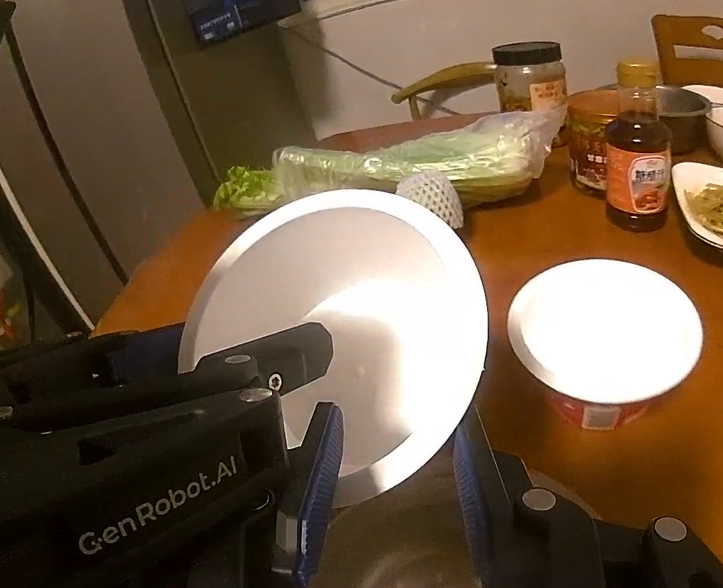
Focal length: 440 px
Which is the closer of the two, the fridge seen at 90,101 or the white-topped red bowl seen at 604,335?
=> That's the white-topped red bowl.
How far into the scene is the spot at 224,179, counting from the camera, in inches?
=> About 41.3 in from the camera.
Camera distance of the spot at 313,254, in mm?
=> Somewhere near 171 mm.
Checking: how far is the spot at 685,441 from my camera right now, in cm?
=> Around 18.2 cm.
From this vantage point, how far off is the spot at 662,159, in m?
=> That's 0.285 m.
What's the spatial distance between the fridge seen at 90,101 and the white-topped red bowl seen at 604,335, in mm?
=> The distance is about 1145 mm.
